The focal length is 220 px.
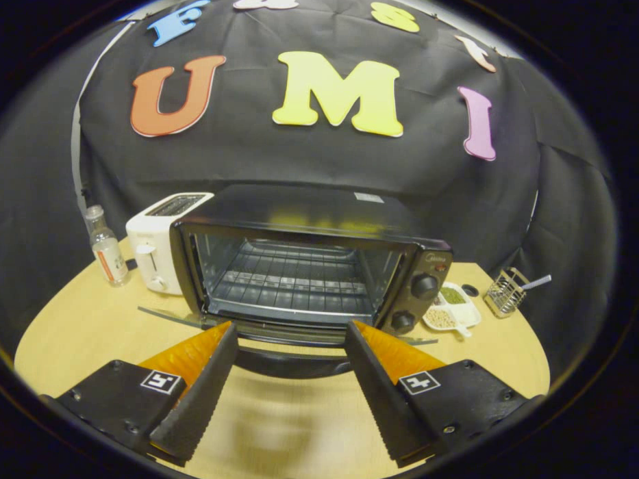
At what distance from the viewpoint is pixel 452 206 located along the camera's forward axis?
0.61 m

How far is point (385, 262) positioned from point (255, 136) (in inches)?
18.63

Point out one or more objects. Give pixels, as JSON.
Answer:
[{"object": "table", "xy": [77, 334]}]

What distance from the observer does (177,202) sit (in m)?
0.39

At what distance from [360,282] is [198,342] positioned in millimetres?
315

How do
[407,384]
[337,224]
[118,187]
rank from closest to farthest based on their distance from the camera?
1. [407,384]
2. [337,224]
3. [118,187]

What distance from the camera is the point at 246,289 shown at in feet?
1.08

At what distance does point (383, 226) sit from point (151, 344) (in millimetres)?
389

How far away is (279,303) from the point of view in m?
0.32

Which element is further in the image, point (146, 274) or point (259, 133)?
point (259, 133)

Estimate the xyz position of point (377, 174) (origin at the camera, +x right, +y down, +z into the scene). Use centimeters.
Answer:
(16.3, -20.2, 56.7)

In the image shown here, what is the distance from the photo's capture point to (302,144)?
0.52m

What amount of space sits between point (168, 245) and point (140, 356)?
0.694ft

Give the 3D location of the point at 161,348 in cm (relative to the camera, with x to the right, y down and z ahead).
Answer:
(-22.9, 18.9, 22.3)

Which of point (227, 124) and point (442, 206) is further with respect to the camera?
point (442, 206)

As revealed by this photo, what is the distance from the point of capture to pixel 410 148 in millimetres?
540

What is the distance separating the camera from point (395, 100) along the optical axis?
481 mm

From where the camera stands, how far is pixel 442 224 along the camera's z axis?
63.8 cm
